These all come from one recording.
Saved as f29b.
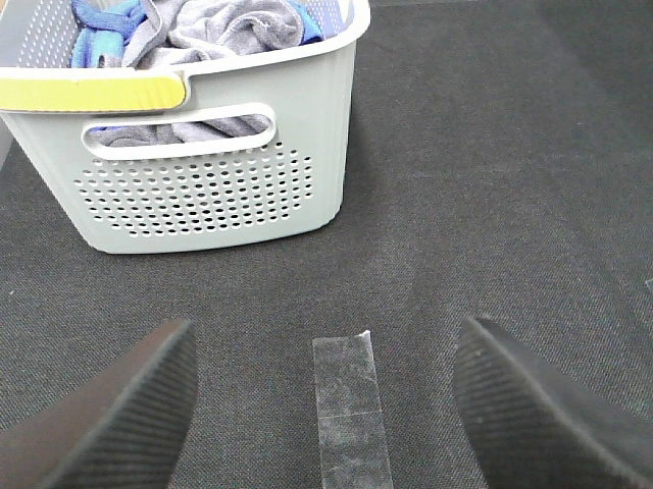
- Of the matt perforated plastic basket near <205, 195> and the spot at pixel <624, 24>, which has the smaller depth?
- Looks like the matt perforated plastic basket near <205, 195>.
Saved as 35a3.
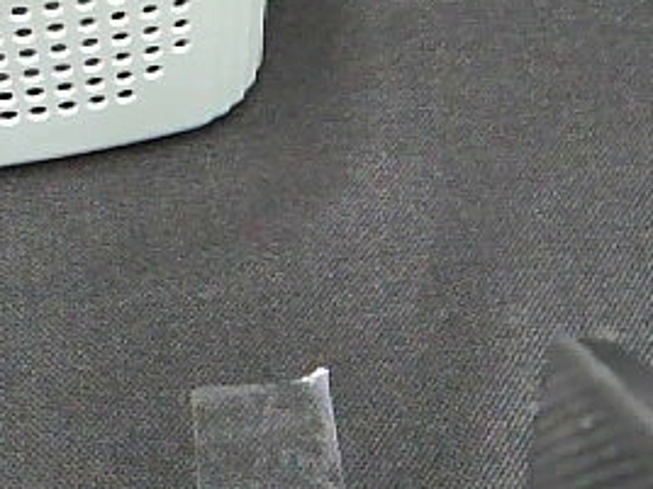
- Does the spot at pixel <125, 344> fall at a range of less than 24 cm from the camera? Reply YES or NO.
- NO
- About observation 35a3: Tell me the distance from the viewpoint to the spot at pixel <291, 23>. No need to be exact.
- I'd say 48 cm.
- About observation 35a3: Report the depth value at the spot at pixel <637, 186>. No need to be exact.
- About 44 cm from the camera.
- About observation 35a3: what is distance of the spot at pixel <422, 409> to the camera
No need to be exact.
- Looks like 39 cm.
